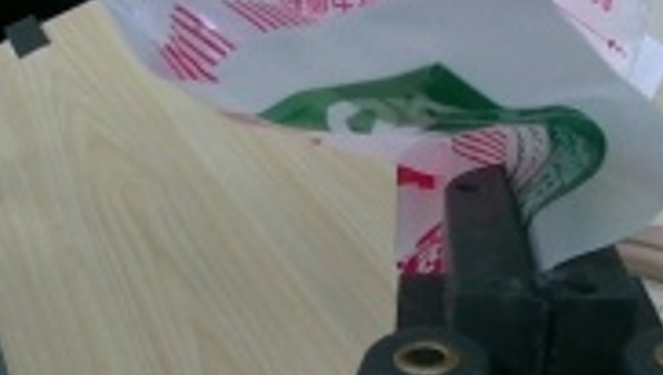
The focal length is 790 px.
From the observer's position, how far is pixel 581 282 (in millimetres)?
82

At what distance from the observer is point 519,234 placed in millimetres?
89

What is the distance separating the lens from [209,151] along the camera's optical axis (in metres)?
0.381

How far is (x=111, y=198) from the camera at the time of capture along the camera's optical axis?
0.377m

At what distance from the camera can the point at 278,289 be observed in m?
0.307

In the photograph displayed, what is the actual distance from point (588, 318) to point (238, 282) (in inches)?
9.67

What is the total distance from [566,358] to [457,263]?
0.015 meters

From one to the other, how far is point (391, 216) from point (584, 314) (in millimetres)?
237

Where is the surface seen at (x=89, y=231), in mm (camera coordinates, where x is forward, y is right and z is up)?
(366, -105, -19)

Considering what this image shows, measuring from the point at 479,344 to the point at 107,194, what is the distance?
326mm

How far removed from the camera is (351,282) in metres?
0.297

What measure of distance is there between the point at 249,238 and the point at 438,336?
0.846 feet

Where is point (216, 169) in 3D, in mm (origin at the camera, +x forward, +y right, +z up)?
(370, -51, 8)

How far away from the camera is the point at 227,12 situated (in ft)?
0.433

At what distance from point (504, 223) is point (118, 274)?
272 mm

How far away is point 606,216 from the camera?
9.0 centimetres

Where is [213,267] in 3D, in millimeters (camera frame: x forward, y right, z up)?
(325, -46, -32)

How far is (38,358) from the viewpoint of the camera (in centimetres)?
31.9
